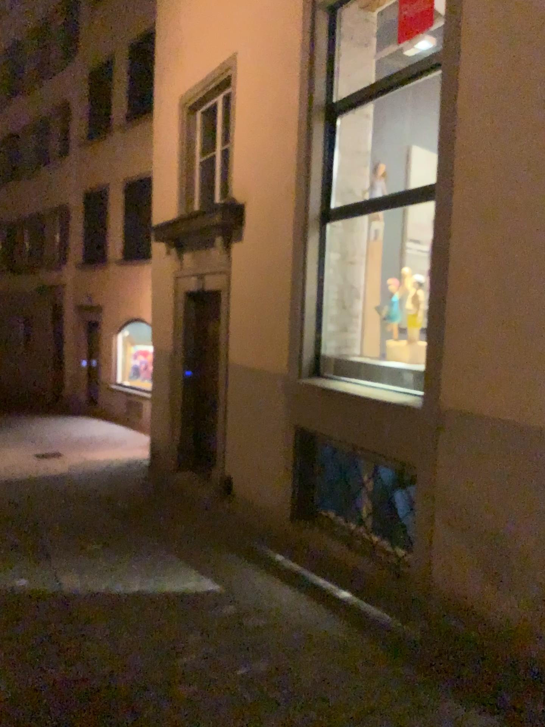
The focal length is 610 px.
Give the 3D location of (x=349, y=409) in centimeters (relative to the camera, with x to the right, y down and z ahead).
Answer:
(57, 39, 447)

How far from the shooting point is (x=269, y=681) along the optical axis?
2.98 meters

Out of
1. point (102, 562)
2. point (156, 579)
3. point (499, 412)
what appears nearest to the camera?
point (499, 412)

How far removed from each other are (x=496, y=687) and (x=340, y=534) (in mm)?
1968

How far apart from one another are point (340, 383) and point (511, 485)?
5.43 feet

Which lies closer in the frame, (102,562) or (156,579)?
(156,579)

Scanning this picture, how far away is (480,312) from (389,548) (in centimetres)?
183

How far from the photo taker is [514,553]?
317 centimetres

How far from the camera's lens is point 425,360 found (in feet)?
12.2

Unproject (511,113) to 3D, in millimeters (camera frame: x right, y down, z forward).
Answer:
(1253, -1264, 3207)

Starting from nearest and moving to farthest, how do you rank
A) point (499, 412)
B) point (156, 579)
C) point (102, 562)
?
point (499, 412)
point (156, 579)
point (102, 562)

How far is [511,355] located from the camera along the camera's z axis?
10.5 feet

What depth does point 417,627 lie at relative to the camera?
350 cm

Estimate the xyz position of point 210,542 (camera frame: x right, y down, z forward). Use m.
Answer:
(-0.50, 1.51, 4.95)

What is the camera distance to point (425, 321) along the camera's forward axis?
373 cm

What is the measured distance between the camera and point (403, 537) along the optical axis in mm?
4137

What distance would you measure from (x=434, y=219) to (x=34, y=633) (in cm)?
334

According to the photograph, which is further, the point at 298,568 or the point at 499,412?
the point at 298,568

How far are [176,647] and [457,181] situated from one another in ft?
9.98

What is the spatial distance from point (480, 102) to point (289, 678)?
3.20m

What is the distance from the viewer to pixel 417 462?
384 cm

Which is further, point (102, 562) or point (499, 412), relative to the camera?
point (102, 562)

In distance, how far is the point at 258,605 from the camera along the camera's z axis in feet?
12.5
